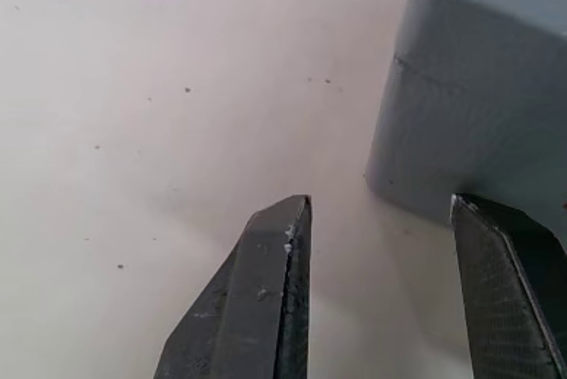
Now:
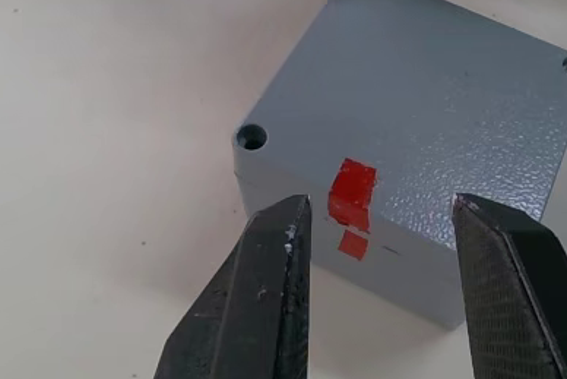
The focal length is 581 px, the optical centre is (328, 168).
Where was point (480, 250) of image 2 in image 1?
on the gripper
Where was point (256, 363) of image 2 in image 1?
on the gripper
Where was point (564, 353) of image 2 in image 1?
on the gripper
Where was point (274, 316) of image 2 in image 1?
on the gripper
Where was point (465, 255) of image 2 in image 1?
on the gripper
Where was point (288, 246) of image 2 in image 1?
on the gripper
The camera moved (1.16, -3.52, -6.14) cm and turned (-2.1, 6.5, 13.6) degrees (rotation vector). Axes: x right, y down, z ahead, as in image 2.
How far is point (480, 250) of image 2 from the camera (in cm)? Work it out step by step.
Same point in image 1: it moves with the camera, so can't triangulate
Depth by eye ≈ 8.6 cm
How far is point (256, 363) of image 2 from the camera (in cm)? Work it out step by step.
Same point in image 1: it moves with the camera, so can't triangulate
Depth by eye ≈ 6.0 cm
